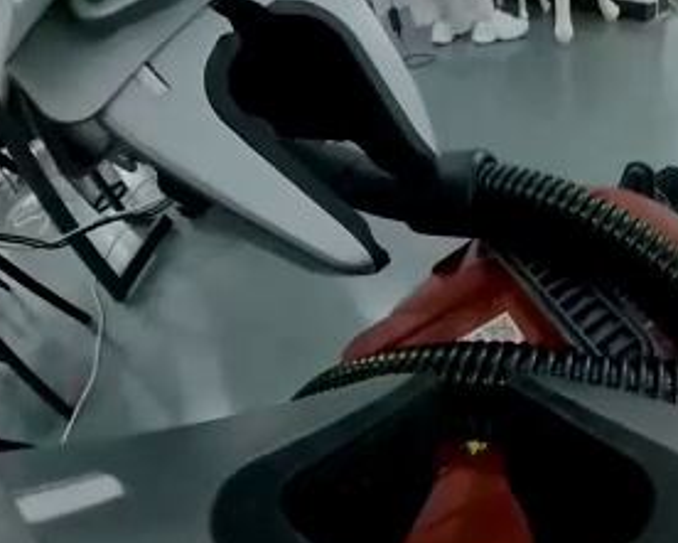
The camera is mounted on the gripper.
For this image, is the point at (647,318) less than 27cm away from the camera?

Yes

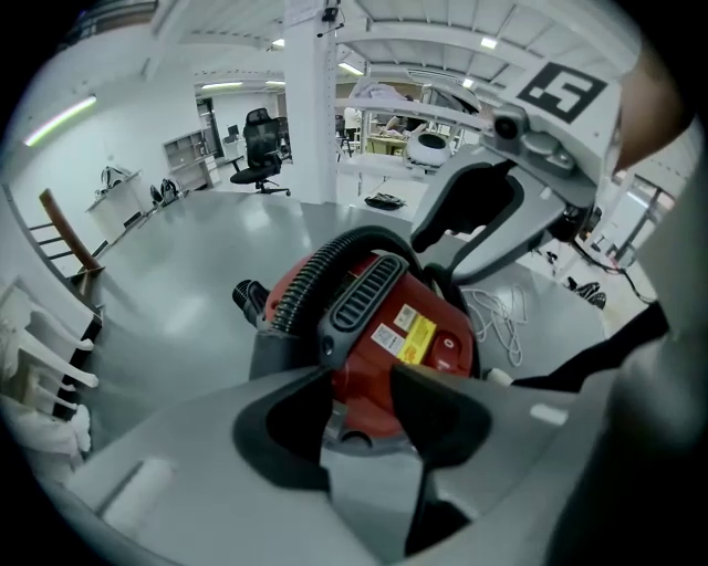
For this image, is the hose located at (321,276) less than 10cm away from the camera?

No

